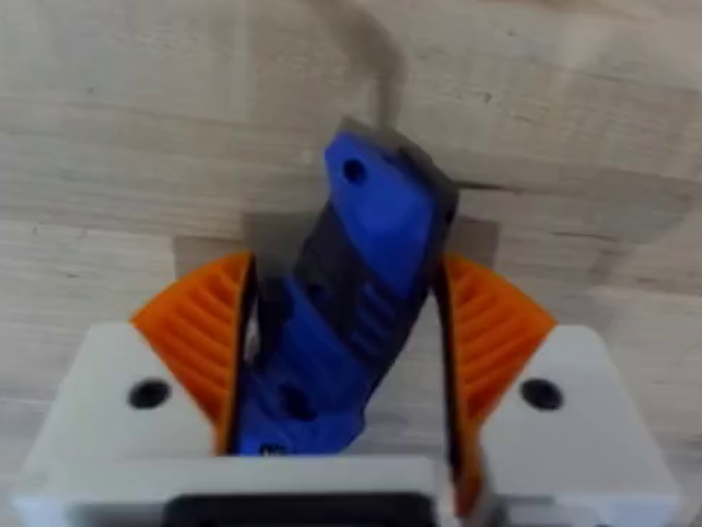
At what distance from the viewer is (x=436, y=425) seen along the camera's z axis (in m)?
0.244

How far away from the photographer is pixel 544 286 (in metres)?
0.201

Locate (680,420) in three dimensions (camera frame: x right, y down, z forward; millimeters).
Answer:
(148, 71, 247)

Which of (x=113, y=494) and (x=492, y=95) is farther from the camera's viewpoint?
(x=492, y=95)

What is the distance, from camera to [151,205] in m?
0.178

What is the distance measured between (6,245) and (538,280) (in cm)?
19.2

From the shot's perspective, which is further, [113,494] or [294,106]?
[294,106]

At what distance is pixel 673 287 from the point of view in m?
0.205

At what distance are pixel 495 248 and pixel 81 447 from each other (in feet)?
0.465

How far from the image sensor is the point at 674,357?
0.737 feet

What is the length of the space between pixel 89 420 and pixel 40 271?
10.3 centimetres

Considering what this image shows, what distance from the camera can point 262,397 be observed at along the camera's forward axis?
192mm

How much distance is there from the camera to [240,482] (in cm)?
9.9

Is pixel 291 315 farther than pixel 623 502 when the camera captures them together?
Yes

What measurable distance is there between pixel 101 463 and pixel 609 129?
0.167m

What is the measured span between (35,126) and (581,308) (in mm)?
200

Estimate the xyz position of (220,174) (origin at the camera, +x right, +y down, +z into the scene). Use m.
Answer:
(-0.043, -0.029, 0.173)

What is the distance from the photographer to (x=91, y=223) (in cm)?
18.1

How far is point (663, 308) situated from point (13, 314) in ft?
0.818

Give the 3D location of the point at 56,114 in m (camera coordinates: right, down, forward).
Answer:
(-0.091, -0.046, 0.160)

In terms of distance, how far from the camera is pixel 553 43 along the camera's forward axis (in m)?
0.153
